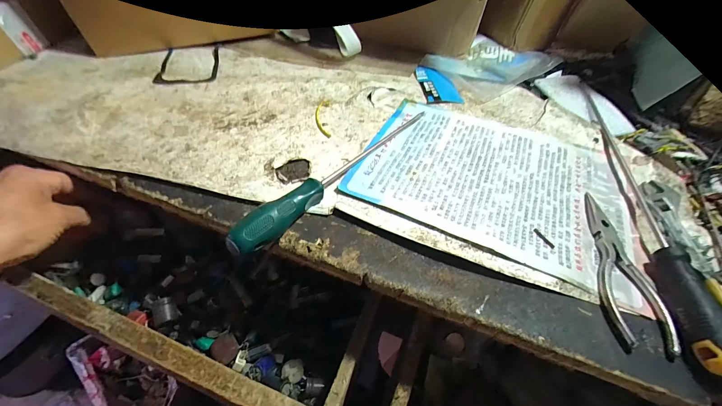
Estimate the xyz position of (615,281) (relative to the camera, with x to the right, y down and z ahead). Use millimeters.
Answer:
(221, 68, 263)

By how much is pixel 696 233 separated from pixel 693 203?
46 millimetres

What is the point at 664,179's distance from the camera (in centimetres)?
34.2

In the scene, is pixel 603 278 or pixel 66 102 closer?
pixel 603 278

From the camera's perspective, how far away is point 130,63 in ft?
1.437

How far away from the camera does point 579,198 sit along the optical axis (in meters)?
0.321

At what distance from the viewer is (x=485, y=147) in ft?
1.190

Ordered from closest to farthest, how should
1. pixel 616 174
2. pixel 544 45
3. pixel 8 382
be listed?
1. pixel 616 174
2. pixel 544 45
3. pixel 8 382

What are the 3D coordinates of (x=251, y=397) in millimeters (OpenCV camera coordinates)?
(-90, 159, 248)

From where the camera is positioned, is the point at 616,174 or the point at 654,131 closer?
the point at 616,174

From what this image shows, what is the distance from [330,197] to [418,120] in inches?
6.97

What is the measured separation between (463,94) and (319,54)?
23.6cm

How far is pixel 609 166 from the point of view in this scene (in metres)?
0.354

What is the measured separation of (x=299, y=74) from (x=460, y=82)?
0.784 feet

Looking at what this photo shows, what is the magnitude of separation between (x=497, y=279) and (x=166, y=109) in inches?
16.20

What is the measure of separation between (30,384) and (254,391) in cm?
97.4

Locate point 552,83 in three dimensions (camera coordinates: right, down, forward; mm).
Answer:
(284, -178, 452)

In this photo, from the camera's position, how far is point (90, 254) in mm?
372

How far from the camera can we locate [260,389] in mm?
252

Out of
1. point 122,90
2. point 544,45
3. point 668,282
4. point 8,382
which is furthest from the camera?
point 8,382

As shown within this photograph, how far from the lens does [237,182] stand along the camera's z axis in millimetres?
302

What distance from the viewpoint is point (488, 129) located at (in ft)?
1.278
